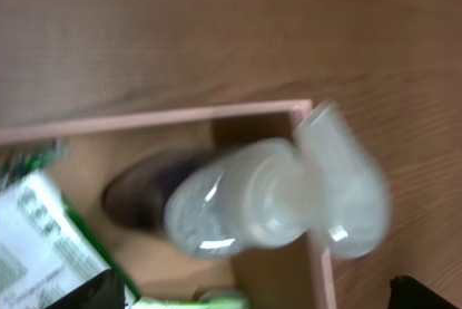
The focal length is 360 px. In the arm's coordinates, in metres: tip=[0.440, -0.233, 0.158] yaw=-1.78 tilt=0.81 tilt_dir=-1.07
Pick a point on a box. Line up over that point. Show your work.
Box: pixel (283, 276)
Going straight down, the gripper lands at: (92, 221)
Gap right in the picture ≈ 0.096 m
Gap up in the picture ≈ -0.033 m
Picture right, in the arm's axes = (cos(yaw), sin(yaw)) = (cos(-1.78), sin(-1.78)) = (-0.208, -0.978)
Picture up, in the arm's axes = (-sin(yaw), cos(yaw)) = (0.978, -0.208)
Move = gap right * picture right + gap up * picture up = 0.096 * (-0.208, -0.978) + (-0.033) * (0.978, -0.208) = (-0.052, -0.087) m
Target = tip + move = (0.440, -0.233) + (-0.052, -0.087) = (0.388, -0.320) m
Distance to move = sqrt((-0.052)^2 + (-0.087)^2) = 0.101 m
Lined up already (within 0.02 m)? 0.101 >= 0.02, so no
